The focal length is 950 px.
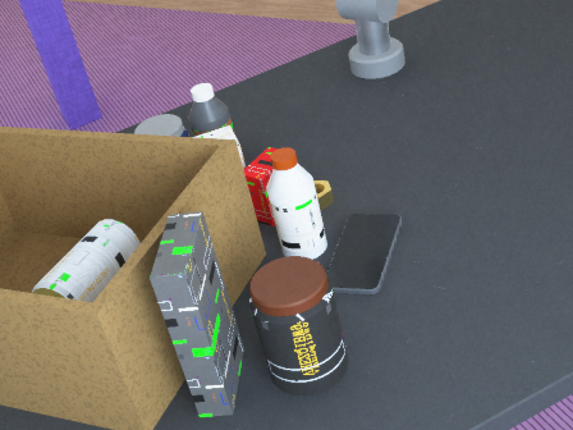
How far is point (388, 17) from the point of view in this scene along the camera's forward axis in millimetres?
1456

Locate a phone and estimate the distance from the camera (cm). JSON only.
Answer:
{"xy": [363, 254], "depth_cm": 113.7}

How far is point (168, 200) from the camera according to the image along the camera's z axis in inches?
46.41

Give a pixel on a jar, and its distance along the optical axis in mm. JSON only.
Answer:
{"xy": [298, 325], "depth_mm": 918}

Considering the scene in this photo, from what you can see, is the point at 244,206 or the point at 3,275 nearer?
the point at 244,206

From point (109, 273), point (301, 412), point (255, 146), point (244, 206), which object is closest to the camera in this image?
point (301, 412)

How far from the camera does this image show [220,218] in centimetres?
107.6

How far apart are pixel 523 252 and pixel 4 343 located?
58.2 cm

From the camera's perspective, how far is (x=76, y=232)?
1.29 m

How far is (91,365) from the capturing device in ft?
3.08

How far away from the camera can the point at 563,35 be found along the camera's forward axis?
4.916 feet

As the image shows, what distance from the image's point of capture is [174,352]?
3.316 ft

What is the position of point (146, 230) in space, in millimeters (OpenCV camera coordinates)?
(-182, 21, 1231)

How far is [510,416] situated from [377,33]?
0.73 metres

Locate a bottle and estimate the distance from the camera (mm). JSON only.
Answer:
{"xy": [296, 206], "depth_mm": 1115}

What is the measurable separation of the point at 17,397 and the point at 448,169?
612mm

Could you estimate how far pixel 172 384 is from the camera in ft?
3.32

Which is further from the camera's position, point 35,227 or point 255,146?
point 255,146

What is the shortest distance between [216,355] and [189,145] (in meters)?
0.28

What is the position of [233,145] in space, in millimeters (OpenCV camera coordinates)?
(-61, -80, 1088)

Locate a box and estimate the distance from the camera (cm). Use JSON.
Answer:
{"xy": [198, 312], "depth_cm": 89.8}
